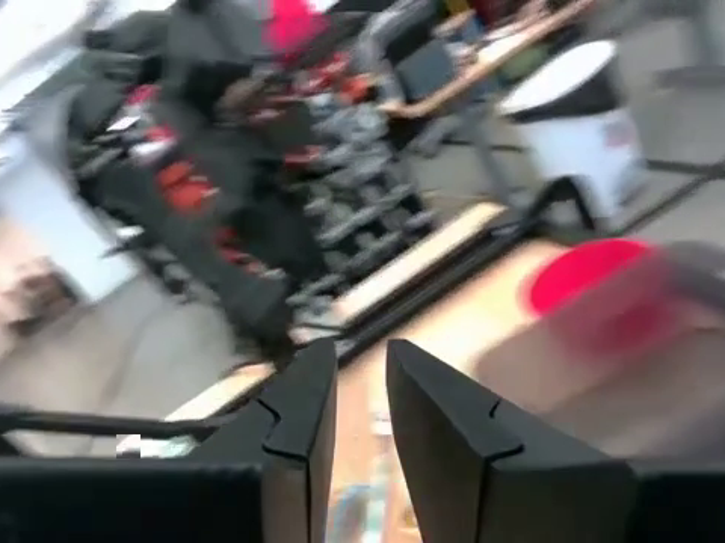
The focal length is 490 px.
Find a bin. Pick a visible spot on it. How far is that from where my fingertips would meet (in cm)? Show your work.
Where the fingertips would meet: pixel (359, 357), depth ≈ 10.9 cm
Bin: pixel (567, 110), depth ≈ 183.9 cm
Ahead = object depth - fingertip depth = 183.9 - 10.9 = 173.0 cm
Right of the fingertips ≈ 95.8 cm
Down from the fingertips ≈ -64.1 cm
Total distance = sqrt(ahead^2 + right^2 + down^2) = sqrt(173.0^2 + 95.8^2 + (-64.1)^2) = 207.9 cm
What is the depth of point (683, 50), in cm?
279.4
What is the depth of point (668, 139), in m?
2.25
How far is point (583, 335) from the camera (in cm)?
39.3
